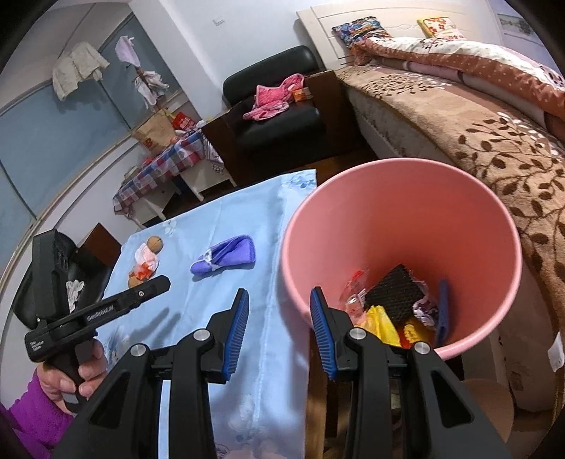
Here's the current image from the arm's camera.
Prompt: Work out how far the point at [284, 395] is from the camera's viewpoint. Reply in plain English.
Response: The point at [284, 395] has a depth from the camera of 139 mm.

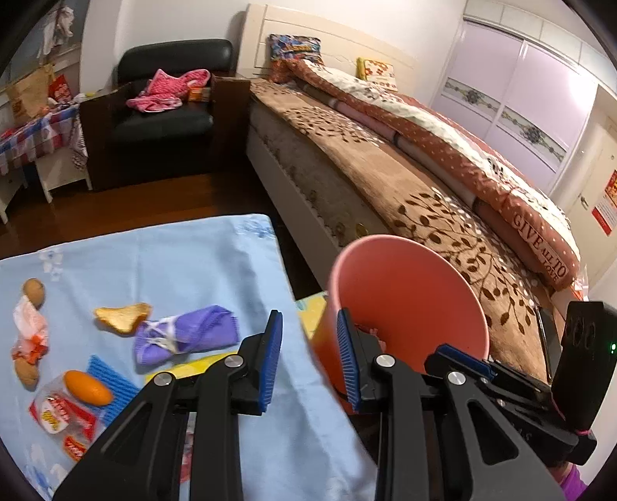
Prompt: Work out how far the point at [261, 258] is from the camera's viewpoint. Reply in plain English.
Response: The point at [261, 258] has a depth from the camera of 271 mm.

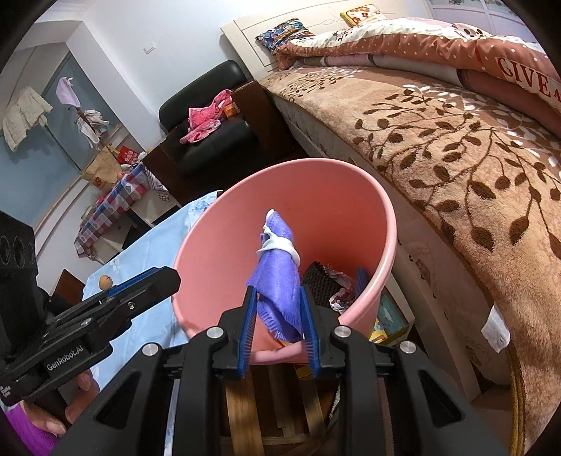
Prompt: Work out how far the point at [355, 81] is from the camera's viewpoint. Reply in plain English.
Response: The point at [355, 81] has a depth from the camera of 404 mm.

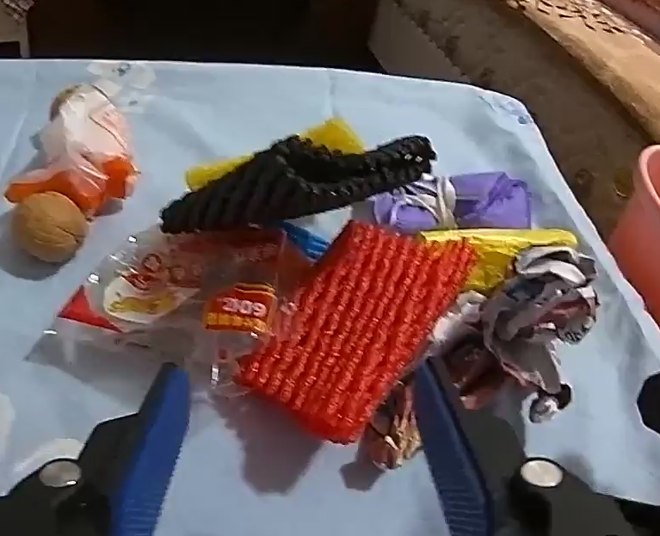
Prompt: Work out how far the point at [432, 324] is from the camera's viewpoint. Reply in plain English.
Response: The point at [432, 324] has a depth from the camera of 196 mm.

